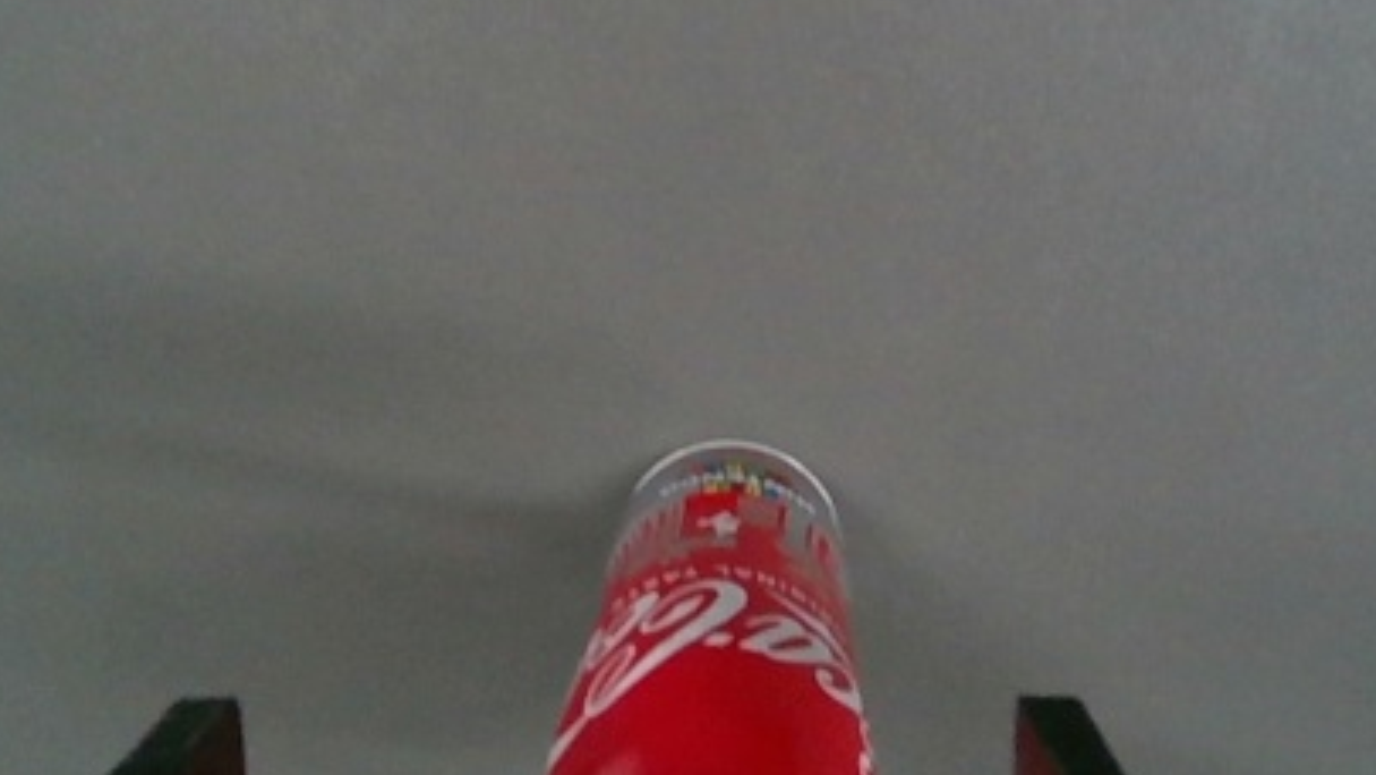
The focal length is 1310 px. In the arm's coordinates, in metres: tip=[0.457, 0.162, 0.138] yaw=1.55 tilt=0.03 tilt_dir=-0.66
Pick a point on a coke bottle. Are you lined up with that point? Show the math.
Coke bottle: at (708, 763)
Spot straight below the gripper: (673, 400)
Error right in the image ~ 0.010 m
Error up in the image ~ -0.021 m
Image right, in the arm's axes = (cos(yaw), sin(yaw)) = (cos(1.55), sin(1.55)) = (0.021, 1.000)
Image up, in the arm's axes = (-sin(yaw), cos(yaw)) = (-1.000, 0.021)
Move = error right * image right + error up * image up = 0.010 * (0.021, 1.000) + (-0.021) * (-1.000, 0.021) = (0.021, 0.010) m
Target = tip + move = (0.457, 0.162) + (0.021, 0.010) = (0.478, 0.172) m
Length of the move = sqrt(0.021**2 + 0.010**2) = 0.023 m
Lined up (within 0.02 m)? 0.023 >= 0.02, so no
